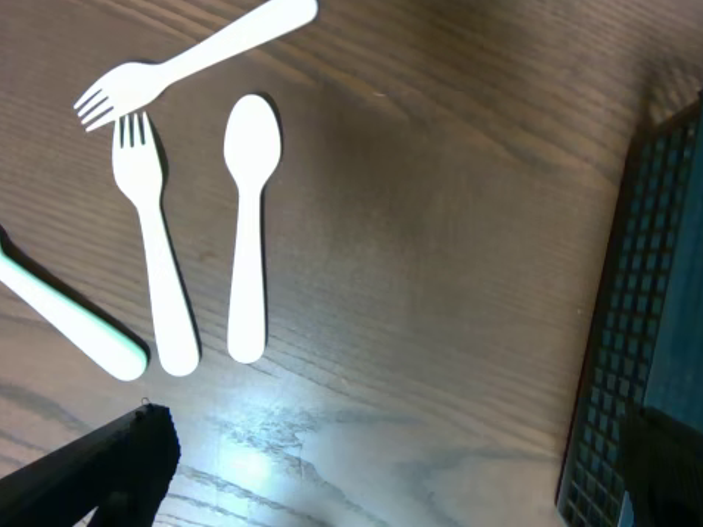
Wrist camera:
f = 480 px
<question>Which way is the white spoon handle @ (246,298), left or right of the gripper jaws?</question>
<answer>Left.</answer>
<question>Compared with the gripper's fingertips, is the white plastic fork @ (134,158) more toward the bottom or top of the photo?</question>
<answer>Top.</answer>
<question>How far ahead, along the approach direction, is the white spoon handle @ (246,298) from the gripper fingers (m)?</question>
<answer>Around 0.187 m.</answer>
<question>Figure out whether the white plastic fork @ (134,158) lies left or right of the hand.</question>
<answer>Left.</answer>
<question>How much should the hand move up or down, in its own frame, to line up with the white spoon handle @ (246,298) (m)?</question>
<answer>Down by 0.078 m.</answer>
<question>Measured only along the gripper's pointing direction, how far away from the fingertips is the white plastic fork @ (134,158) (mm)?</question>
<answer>Around 214 mm.</answer>
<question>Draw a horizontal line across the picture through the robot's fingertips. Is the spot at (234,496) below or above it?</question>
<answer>Below.</answer>
